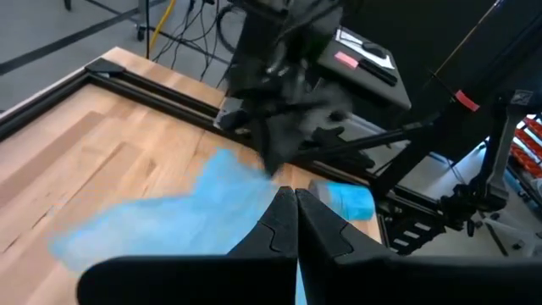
the point at x=342, y=30 or the point at x=314, y=217 nearer to camera Between the point at x=314, y=217 and the point at x=342, y=30, the nearer to the camera turns out to be the point at x=314, y=217.
I'd like the distance from the camera to the point at x=37, y=100. The estimated depth of the point at x=37, y=100 from the camera is 48.5 cm.
Distance between the point at x=314, y=217 and the point at x=342, y=30 please In the real scene, the point at x=314, y=217 and the point at x=342, y=30 are separated by 126.9 cm, point to point.
How far do you reckon the point at x=425, y=47 is from the point at x=445, y=37? The direct distance between the point at x=425, y=47 and the point at x=445, y=37 works out to 14.5 cm.
So how far away from us is the point at x=189, y=220 in this picture? From the lens, the point at x=189, y=220 is about 45.3 cm away.
how far away is the point at x=445, y=37 from the camera in this shot The z-distance from the camera to the point at x=445, y=37 is 208.1 cm.
Find the distance between the point at x=37, y=100 and the point at x=122, y=180. The point at x=122, y=180 lies at a distance from the point at x=37, y=100 of about 21.8 cm.
the depth at the point at x=425, y=47? Measured from the camera, the point at x=425, y=47 is 214.8 cm away.
